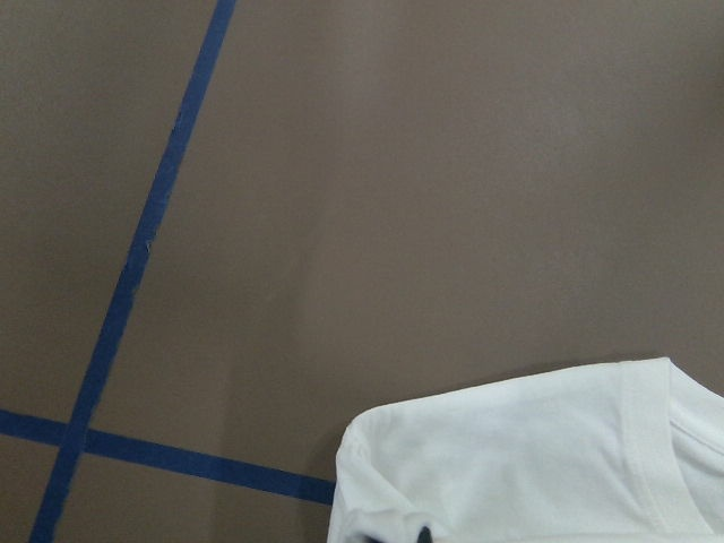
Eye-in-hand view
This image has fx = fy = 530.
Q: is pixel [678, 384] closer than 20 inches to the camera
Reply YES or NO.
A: YES
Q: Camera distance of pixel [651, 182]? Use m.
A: Its depth is about 0.300 meters.
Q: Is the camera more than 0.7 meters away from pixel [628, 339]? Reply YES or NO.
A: NO
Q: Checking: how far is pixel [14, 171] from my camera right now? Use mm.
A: 250 millimeters, roughly.
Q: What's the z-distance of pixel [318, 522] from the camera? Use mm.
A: It's 233 millimeters away.
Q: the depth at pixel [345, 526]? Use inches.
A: That's 8.3 inches.
